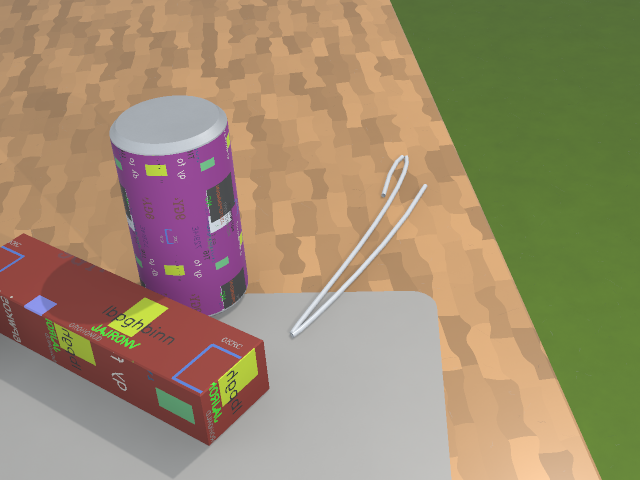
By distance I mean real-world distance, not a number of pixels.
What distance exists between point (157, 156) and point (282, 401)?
0.148m

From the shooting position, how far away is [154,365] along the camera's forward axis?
48.9 centimetres

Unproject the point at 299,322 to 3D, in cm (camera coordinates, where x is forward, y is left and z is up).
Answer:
(56.3, 1.2, -4.9)

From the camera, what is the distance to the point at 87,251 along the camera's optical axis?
2.113 feet

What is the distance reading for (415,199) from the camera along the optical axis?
666mm

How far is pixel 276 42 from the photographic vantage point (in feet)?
3.019

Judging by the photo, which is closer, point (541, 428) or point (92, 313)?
point (541, 428)

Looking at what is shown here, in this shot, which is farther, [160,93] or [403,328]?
[160,93]

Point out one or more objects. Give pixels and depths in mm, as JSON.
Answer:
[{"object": "box", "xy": [130, 339], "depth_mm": 508}]

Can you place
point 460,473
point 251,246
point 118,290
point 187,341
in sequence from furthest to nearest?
1. point 251,246
2. point 118,290
3. point 187,341
4. point 460,473

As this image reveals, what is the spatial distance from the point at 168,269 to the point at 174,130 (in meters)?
0.084

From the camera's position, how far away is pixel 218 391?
48.1 cm

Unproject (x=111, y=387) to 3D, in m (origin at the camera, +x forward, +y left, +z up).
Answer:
(0.522, 0.115, -0.081)

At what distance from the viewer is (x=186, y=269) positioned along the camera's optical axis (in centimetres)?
54.9

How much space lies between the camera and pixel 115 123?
20.84 inches

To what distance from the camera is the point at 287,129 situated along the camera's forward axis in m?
0.771

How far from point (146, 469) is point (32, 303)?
0.410 ft

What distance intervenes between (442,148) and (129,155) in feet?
0.968
